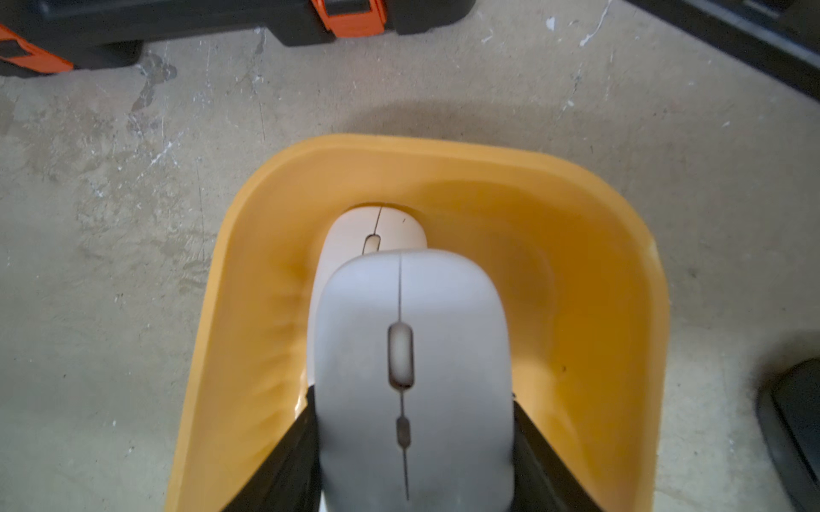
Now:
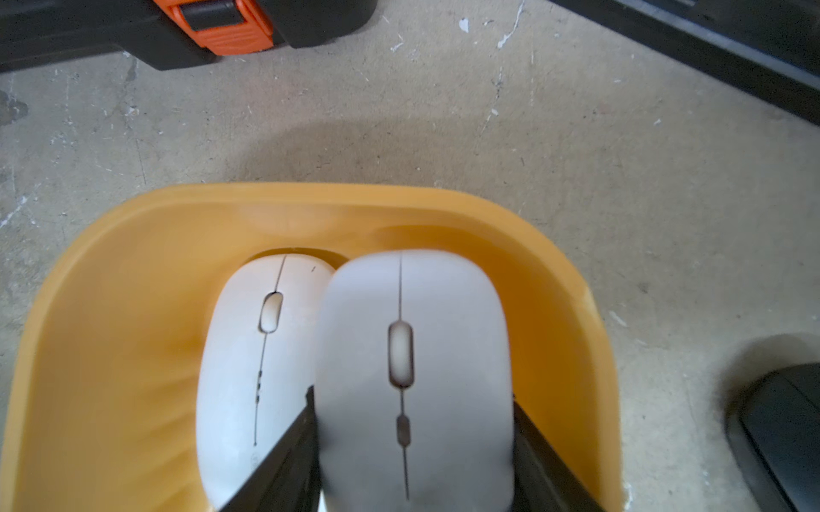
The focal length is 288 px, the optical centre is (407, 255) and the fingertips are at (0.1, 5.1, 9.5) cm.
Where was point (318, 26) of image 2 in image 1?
[424, 17]
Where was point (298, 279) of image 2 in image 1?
[393, 226]
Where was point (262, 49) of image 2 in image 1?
[373, 34]
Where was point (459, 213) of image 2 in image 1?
[541, 170]
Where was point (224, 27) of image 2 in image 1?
[353, 14]
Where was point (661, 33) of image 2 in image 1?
[742, 41]
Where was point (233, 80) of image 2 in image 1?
[343, 58]
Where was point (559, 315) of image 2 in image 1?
[624, 263]
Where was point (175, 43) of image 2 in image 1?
[308, 25]
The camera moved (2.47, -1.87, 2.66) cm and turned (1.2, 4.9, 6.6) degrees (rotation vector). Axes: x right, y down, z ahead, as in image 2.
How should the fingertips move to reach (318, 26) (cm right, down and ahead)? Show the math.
Same point in image 1: (424, 17)
Lens distortion: small
Without the rotation = (424, 17) rotated by (-1.2, -4.9, -6.6) degrees = (373, 27)
Disparity in x = 373 - 318 = 55 px
Pixels from centre = 373 - 407 = -34 px
Depth = (focal length × move right - pixels from centre × move ahead) / disparity = (288 × 2.47 - (-34) × 2.66) / 55 = (711.36 - (-90.44)) / 55 = 801.8 / 55 = 14.6 cm
Right of the camera ≈ -4.5 cm
Down from the camera ≈ -10.8 cm
Offset = (right, down, depth) - fingertips = (-4.5, -10.8, 14.6) - (0.1, 5.1, 9.5) = (-4.6, -15.9, 5.1) cm
Between the fingers? no
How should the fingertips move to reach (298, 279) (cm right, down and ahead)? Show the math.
Same point in image 1: (393, 226)
Lens distortion: small
Without the rotation = (393, 226) rotated by (-1.2, -4.9, -6.6) degrees = (365, 235)
Disparity in x = 365 - 298 = 67 px
Pixels from centre = 365 - 407 = -42 px
Depth = (focal length × move right - pixels from centre × move ahead) / disparity = (288 × 2.47 - (-42) × 2.66) / 67 = (711.36 - (-111.72)) / 67 = 823.08 / 67 = 12.3 cm
Right of the camera = (x - centre x) × depth / focal length = (298 - 407) × 12.3 / 288 = -4.7 cm
Down from the camera = (y - centre y) × depth / focal length = (279 - 255) × 12.3 / 288 = 1.0 cm
Offset = (right, down, depth) - fingertips = (-4.7, 1.0, 12.3) - (0.1, 5.1, 9.5) = (-4.8, -4.1, 2.8) cm
Between the fingers? no
